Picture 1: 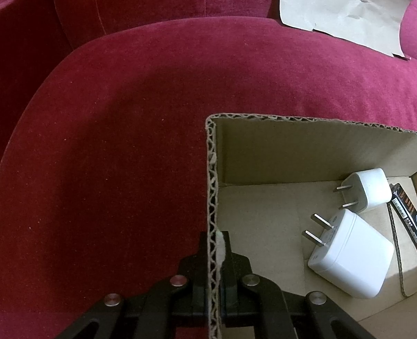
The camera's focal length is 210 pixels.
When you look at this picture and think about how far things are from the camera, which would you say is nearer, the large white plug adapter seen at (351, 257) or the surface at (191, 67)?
the large white plug adapter seen at (351, 257)
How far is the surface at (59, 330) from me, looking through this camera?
96mm
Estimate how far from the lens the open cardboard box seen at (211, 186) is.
77mm
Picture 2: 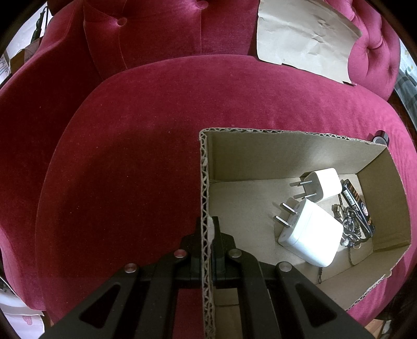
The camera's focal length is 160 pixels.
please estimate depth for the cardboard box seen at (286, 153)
109mm
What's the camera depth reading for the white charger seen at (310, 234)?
100mm
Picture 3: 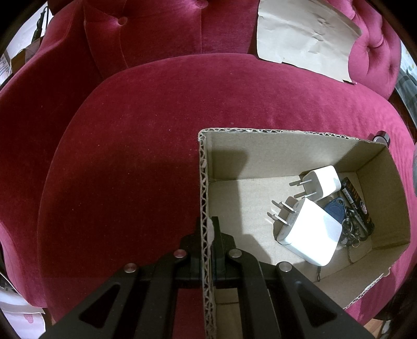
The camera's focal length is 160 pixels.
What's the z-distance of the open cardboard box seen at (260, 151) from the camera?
107mm
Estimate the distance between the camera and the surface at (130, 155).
169mm
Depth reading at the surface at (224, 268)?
71mm
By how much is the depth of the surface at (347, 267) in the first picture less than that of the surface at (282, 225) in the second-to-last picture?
32mm
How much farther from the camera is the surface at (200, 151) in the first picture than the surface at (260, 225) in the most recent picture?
33mm
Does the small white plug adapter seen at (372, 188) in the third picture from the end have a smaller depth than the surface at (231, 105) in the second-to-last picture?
yes
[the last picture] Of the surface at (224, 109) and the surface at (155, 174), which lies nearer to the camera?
the surface at (155, 174)
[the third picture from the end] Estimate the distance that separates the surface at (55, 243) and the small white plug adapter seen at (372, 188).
238mm
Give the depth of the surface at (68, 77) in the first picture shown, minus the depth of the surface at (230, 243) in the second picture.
146mm
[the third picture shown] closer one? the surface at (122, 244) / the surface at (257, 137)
the surface at (257, 137)
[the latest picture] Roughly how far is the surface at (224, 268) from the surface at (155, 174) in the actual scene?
115mm
